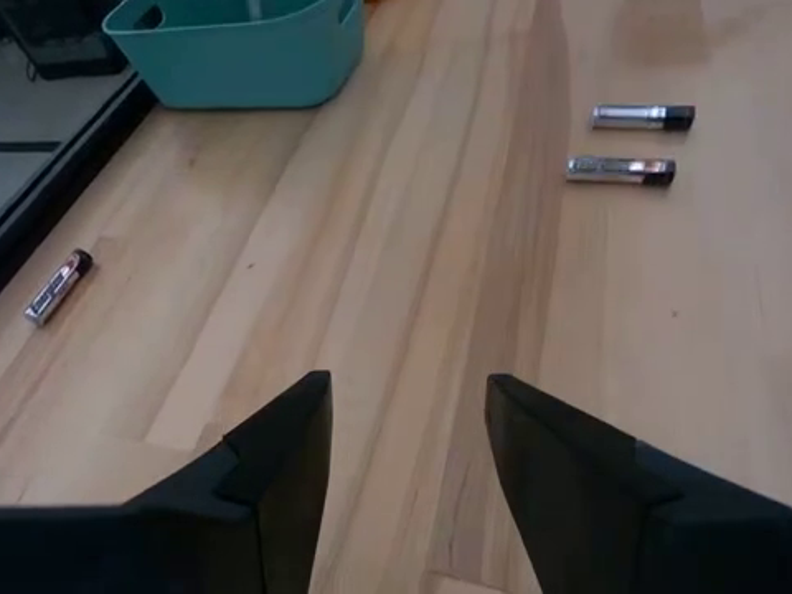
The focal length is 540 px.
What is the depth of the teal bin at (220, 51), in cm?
33.2
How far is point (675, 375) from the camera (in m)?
0.18
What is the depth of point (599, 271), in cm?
20.9
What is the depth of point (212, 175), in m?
0.31
